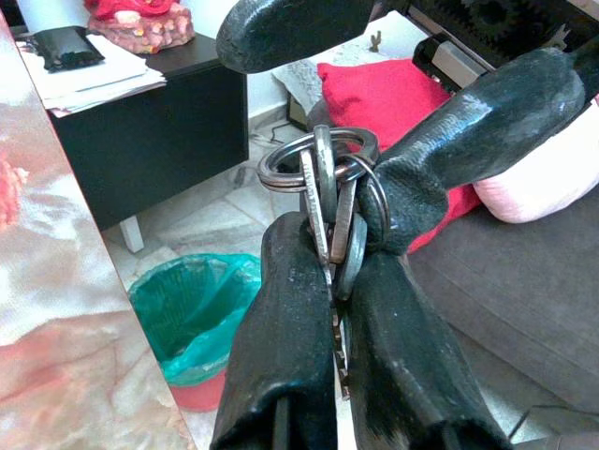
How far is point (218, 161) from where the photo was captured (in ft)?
3.47

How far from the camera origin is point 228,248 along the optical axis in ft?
3.82

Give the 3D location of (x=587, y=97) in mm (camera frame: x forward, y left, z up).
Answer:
(100, -78, 35)

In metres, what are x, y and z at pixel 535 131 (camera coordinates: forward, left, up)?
(0.088, -0.056, 0.023)

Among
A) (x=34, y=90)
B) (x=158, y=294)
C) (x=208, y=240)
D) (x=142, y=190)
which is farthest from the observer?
(x=208, y=240)

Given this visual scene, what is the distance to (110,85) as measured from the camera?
2.296 ft

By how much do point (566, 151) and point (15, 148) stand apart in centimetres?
72.7

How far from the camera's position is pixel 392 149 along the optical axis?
83 mm

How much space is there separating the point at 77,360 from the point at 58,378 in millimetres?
14

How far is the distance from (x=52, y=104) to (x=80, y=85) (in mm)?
63

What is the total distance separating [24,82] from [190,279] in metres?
0.68

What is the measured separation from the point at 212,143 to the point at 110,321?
81.2 centimetres

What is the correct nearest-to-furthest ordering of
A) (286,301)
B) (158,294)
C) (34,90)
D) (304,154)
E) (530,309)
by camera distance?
(286,301) < (304,154) < (34,90) < (530,309) < (158,294)

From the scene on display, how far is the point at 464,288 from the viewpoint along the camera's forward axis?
703mm

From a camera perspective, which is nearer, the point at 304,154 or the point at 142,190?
the point at 304,154

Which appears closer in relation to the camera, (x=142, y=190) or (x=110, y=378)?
(x=110, y=378)

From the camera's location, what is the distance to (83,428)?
0.27m

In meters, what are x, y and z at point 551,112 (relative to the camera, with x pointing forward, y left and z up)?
(0.088, -0.060, 0.028)

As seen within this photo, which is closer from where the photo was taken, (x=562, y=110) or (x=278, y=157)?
(x=562, y=110)

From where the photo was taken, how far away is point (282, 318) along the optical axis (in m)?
0.06

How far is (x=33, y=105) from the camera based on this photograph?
0.541 feet

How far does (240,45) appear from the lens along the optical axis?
99mm

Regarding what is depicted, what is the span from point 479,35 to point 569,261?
0.66m
